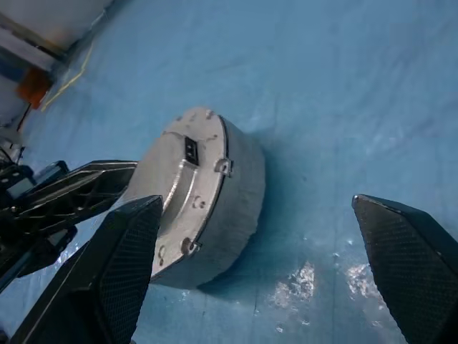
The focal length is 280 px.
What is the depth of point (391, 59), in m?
0.15
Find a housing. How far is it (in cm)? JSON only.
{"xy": [239, 190], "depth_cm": 14.1}
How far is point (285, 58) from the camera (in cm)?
21.1
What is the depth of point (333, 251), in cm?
13.5
